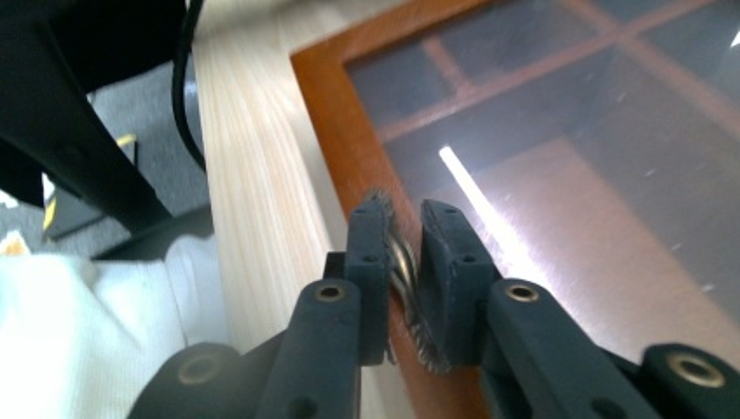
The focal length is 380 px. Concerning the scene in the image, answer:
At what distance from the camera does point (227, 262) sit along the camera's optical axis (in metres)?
0.209

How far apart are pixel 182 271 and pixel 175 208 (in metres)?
1.022

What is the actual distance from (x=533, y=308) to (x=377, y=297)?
0.030 meters

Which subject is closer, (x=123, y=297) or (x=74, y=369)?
(x=74, y=369)

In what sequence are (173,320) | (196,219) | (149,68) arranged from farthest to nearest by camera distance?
(149,68), (196,219), (173,320)

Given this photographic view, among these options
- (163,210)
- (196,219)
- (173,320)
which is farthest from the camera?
(163,210)

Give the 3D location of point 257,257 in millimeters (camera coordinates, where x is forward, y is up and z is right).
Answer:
(205, -26, -61)

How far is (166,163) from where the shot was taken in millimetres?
1326

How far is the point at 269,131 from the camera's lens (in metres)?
0.254

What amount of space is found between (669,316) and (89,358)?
30.3 cm

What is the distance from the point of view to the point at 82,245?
1.220 m

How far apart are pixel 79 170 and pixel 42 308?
0.175 m

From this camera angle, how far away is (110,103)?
1.616m

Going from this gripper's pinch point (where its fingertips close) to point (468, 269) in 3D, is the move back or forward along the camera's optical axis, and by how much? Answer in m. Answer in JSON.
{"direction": "back", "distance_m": 0.036}

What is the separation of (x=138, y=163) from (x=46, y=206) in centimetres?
35.1

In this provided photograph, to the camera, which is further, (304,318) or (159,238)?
(159,238)

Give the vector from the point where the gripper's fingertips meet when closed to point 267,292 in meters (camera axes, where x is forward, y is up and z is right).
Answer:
(0.081, -0.036, -0.060)

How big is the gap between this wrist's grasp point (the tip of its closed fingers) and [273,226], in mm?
119

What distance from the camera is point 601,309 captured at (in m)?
0.136

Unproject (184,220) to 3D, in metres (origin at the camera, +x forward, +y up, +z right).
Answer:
(0.415, -0.013, -0.203)

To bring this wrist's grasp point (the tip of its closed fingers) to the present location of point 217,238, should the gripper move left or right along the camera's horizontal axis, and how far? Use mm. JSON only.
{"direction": "left", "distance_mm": 97}

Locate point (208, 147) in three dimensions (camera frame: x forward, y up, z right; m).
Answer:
(0.261, 0.042, -0.111)

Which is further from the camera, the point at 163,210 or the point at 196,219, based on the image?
the point at 163,210

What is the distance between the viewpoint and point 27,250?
1.254m

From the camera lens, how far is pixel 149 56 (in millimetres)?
1233

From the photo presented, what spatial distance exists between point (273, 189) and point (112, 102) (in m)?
1.801

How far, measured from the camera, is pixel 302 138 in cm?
24.2
